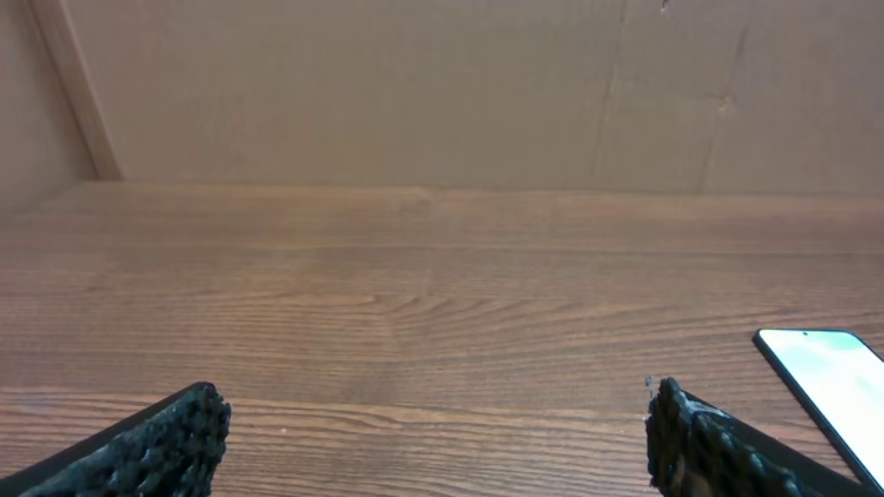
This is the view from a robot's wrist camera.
- What lateral offset separates the phone from the gripper's fingertips?
- 0.280 m to the right
- Report the distance the phone lies ahead of the fingertips along the gripper's heading.
- 0.187 m
